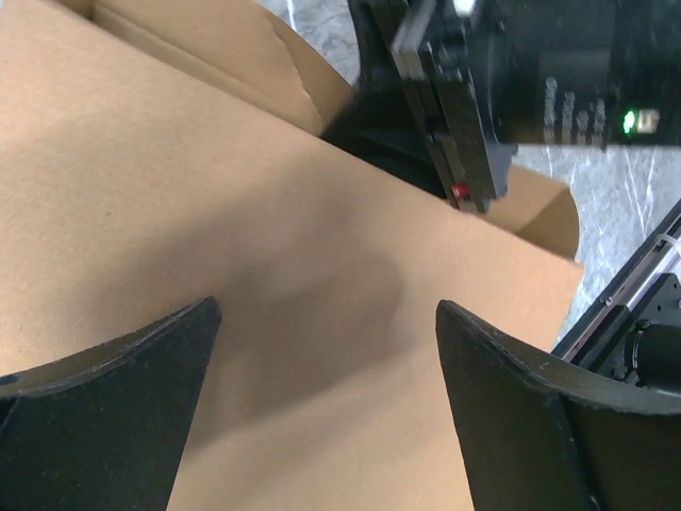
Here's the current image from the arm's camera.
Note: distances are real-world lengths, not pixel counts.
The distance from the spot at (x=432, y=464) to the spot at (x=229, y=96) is 18.9 cm.
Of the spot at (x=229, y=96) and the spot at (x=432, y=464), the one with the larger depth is the spot at (x=432, y=464).
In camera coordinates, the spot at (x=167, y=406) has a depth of 11.1 cm.
